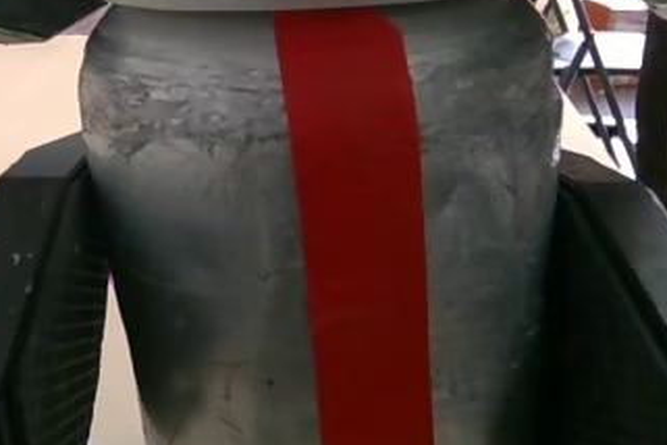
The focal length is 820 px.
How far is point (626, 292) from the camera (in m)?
0.066
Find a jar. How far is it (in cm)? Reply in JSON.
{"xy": [316, 310], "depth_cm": 7.0}
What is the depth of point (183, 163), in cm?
7.1
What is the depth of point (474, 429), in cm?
7.5
